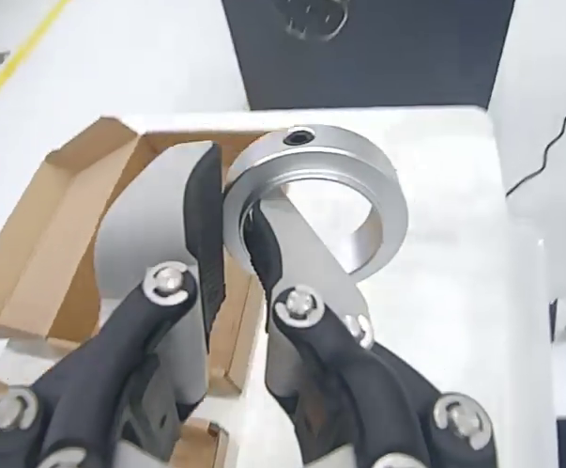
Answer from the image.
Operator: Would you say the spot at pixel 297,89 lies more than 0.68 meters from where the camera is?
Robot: Yes.
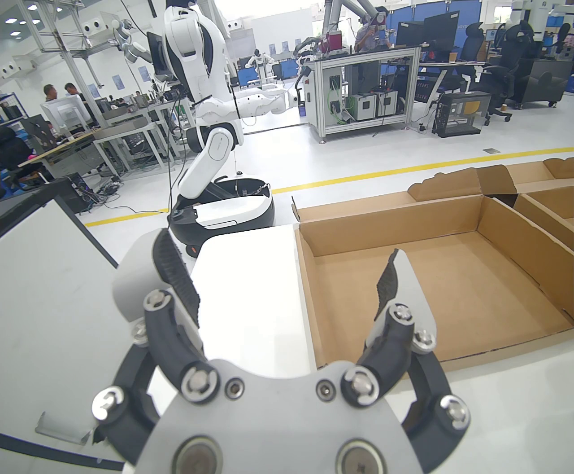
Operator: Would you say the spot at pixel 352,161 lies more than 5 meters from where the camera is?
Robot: No.
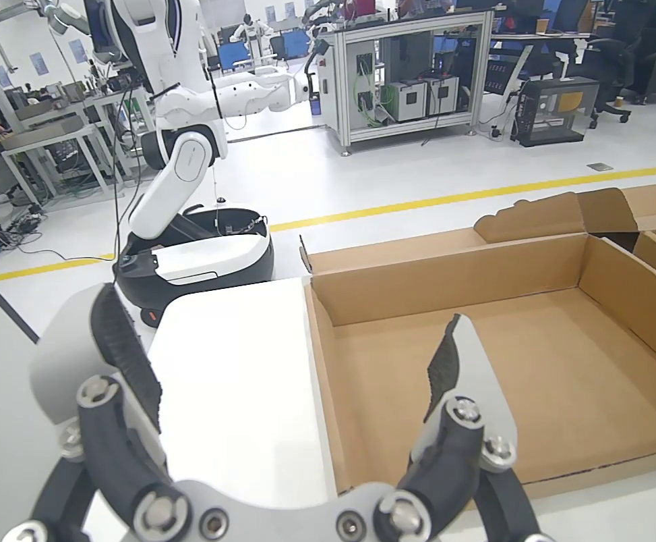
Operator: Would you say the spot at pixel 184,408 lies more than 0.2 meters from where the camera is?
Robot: Yes.
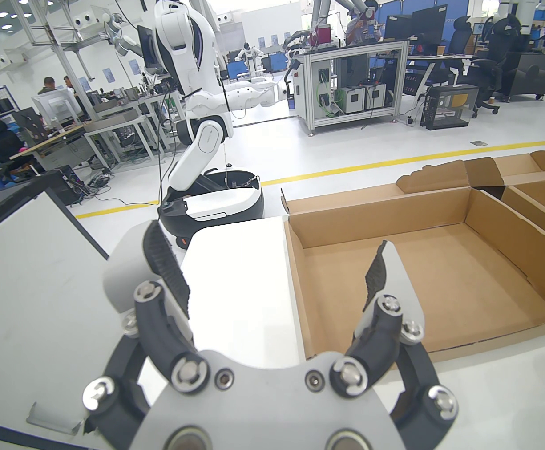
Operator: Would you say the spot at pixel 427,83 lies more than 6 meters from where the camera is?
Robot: No.
